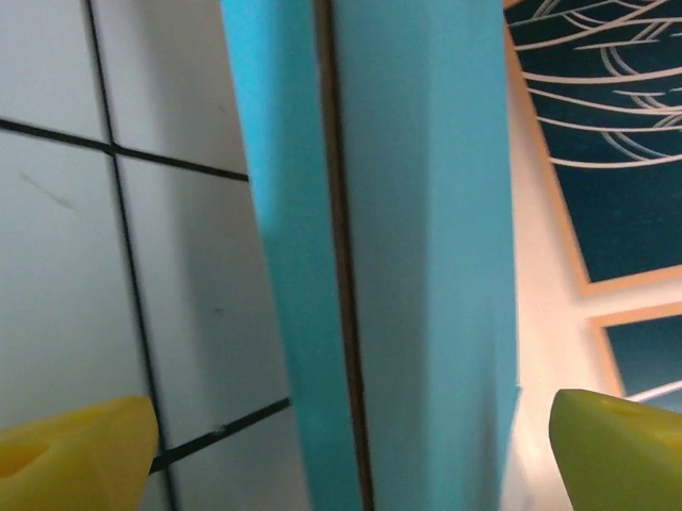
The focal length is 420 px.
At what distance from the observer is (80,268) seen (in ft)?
0.389

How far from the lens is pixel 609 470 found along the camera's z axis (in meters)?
0.073

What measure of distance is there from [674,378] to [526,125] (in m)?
0.279

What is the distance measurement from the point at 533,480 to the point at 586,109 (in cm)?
38.5

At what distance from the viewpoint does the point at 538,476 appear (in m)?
0.435

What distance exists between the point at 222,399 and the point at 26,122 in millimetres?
104

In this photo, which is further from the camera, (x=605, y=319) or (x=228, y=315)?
(x=605, y=319)

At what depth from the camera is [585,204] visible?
415mm

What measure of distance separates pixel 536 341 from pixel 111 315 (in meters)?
0.419

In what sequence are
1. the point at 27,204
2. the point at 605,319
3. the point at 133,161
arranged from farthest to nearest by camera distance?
1. the point at 605,319
2. the point at 133,161
3. the point at 27,204

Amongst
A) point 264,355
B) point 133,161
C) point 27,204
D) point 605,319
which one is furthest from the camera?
point 605,319

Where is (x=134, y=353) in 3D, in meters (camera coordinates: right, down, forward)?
(-0.062, 0.028, 0.125)

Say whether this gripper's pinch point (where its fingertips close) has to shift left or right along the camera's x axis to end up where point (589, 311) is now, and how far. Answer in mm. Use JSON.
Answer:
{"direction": "right", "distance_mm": 244}

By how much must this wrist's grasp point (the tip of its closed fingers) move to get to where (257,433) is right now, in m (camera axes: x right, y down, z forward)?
(-0.033, 0.031, 0.064)

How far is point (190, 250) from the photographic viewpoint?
15.3cm

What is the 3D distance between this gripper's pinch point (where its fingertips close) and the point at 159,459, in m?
0.067

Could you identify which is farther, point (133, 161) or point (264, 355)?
point (264, 355)

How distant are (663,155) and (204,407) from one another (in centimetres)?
44.4

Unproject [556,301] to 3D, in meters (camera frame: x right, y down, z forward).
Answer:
(0.221, 0.043, 0.427)

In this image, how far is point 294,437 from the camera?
0.172 metres

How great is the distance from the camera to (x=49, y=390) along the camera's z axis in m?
0.104

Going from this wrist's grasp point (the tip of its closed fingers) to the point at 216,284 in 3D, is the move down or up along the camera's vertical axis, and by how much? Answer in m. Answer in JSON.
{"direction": "up", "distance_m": 0.025}

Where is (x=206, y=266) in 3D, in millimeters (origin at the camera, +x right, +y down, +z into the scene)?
(-50, 3, 158)

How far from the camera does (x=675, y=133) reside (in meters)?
0.379

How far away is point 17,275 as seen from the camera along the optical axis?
10.5cm

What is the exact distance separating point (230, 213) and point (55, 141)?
0.068m
